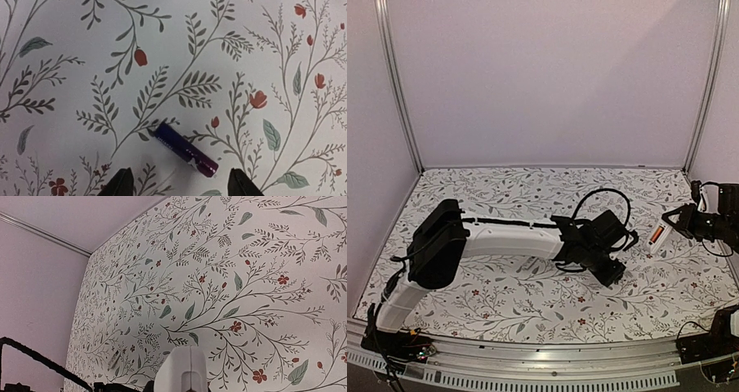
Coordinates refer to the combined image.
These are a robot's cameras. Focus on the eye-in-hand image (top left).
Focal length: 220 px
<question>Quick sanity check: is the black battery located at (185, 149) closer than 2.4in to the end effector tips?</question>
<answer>yep</answer>
